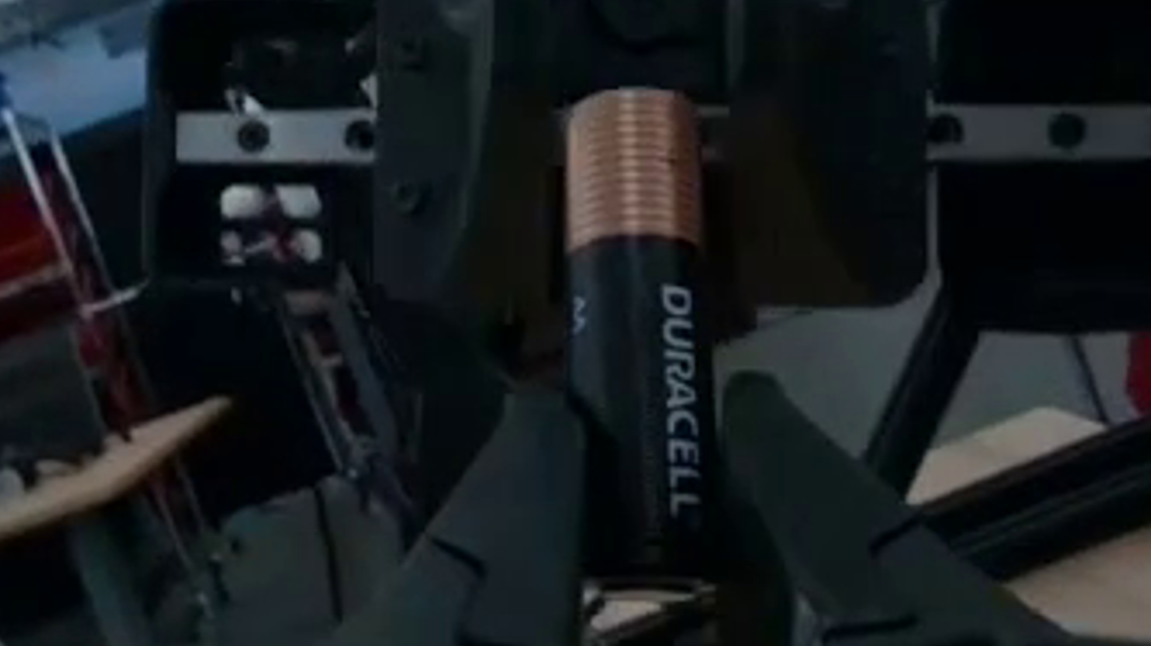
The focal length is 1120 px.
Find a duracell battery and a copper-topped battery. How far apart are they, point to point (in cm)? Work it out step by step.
Duracell battery: pixel (637, 347), depth: about 9.8 cm
Copper-topped battery: pixel (630, 126), depth: about 10.9 cm
Offset in the image plane: about 2.1 cm
Depth offset = 10.9 - 9.8 = 1.1 cm
Distance = sqrt(offset in the image plane^2 + depth offset^2) = sqrt(2.1^2 + 1.1^2) = 2.4 cm
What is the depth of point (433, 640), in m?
0.061
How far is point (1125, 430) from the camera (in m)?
0.580
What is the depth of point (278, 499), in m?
3.449
